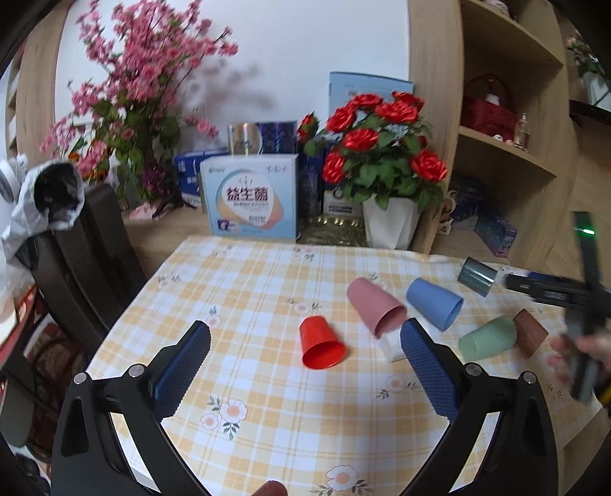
Locate the dark teal cup with one point.
Answer:
column 477, row 276
What's the as-the-crow-flies distance from the white cup seen at column 391, row 345 to the spot at column 464, row 143? No need to be exact.
Answer:
815mm
Where in the image do you see the light green cup, and how far from the camera (in mm)?
Answer:
column 488, row 339, 291mm
Along the viewing direction, how far away is the pink cup seen at column 376, row 305? No need to be exact.
Answer:
363mm
